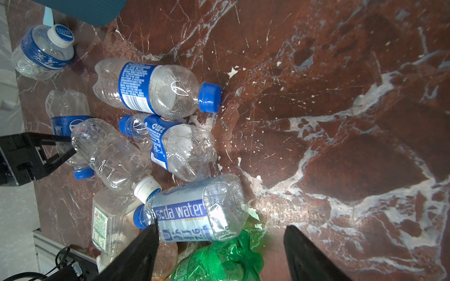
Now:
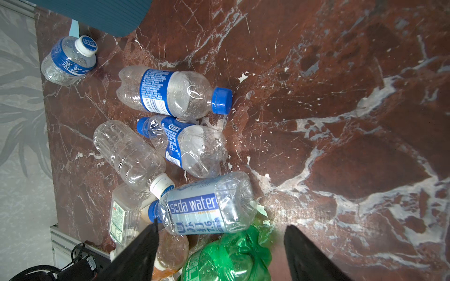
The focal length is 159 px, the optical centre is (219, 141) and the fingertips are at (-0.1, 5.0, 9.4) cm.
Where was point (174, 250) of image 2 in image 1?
[162, 256]
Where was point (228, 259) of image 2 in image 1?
[218, 268]
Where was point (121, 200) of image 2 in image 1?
[102, 205]
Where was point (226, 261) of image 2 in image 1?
[216, 271]
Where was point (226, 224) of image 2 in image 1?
[215, 232]
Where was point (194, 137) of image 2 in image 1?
[179, 138]
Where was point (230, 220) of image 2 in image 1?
[219, 228]
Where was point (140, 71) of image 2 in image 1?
[119, 64]
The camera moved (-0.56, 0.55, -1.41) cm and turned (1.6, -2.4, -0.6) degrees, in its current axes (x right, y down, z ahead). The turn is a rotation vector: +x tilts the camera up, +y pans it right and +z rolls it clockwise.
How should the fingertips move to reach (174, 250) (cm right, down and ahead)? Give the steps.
In image 1: (162, 256)
Lens distortion: small
Corrected for the turn = (162, 256) rotated by (-1.6, 2.4, 0.6) degrees = (167, 261)
Disparity in y = 261 - 250 = 11 px
Pixels from centre = 261 - 141 = 120 px
Depth = (focal length * move down - pixels from centre * move ahead) / disparity = (159 * 0.55 - 120 * (-1.41)) / 11 = (87.45 - (-169.2)) / 11 = 256.65 / 11 = 23.3 cm
Right of the camera ~ -6.5 cm
Down from the camera ~ 15.0 cm
From the fingertips = (right, down, depth) - fingertips = (-6.5, 15.0, 23.3) - (-0.1, 5.0, 9.4) = (-6.4, 10.0, 13.9) cm
If I closed now, would that point be between the fingertips? no
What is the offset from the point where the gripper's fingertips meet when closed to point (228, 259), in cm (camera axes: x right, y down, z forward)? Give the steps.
In image 1: (218, 268)
Lens distortion: small
Corrected for the turn = (218, 268) rotated by (-1.6, 2.4, 0.6) degrees = (223, 276)
Disparity in y = 276 - 259 = 17 px
Pixels from centre = 276 - 141 = 135 px
Depth = (focal length * move down - pixels from centre * move ahead) / disparity = (159 * 0.55 - 135 * (-1.41)) / 17 = (87.45 - (-190.35)) / 17 = 277.8 / 17 = 16.3 cm
Right of the camera ~ 1.0 cm
Down from the camera ~ 11.3 cm
From the fingertips = (right, down, depth) - fingertips = (1.0, 11.3, 16.3) - (-0.1, 5.0, 9.4) = (1.1, 6.3, 6.9) cm
If I closed now, would that point be between the fingertips? no
